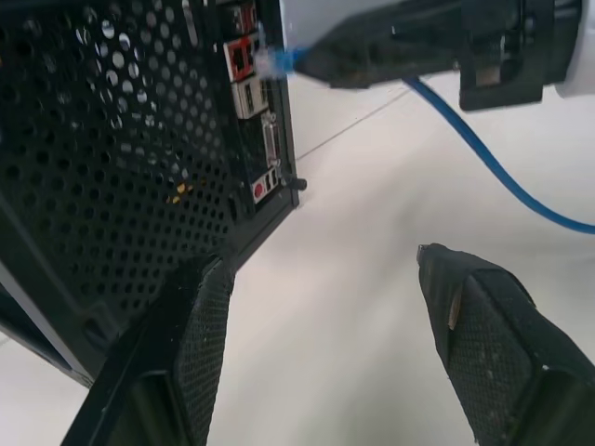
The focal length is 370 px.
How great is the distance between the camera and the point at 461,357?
0.076 metres

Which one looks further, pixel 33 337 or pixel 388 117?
pixel 388 117

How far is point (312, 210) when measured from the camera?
30.0 cm

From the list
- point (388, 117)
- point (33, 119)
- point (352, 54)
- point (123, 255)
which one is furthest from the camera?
point (388, 117)

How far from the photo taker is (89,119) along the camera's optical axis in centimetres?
14.3

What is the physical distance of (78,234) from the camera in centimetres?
14.9

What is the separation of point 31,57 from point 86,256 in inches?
3.04

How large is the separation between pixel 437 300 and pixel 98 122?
14.2 cm

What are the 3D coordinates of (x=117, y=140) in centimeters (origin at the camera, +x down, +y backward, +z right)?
(-3.6, -15.6, -7.7)

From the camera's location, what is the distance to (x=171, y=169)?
0.613 ft

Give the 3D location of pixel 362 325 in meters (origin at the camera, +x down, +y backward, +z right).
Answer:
(0.056, -0.201, 0.035)

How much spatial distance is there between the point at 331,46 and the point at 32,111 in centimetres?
11.4

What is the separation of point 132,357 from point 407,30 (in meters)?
0.136

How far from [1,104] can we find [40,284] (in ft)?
0.217

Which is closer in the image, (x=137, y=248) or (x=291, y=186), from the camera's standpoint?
(x=137, y=248)

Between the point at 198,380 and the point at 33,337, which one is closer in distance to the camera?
the point at 198,380

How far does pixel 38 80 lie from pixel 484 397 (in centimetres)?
16.0

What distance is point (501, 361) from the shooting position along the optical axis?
2.48 inches

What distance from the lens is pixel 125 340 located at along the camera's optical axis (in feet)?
0.211

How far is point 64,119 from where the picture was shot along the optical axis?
13.5 centimetres

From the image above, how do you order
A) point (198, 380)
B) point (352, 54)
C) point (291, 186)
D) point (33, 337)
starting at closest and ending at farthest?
point (198, 380)
point (352, 54)
point (33, 337)
point (291, 186)

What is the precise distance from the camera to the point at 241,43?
208 mm

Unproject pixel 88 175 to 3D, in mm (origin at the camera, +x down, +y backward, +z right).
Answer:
(-20, -147, -85)
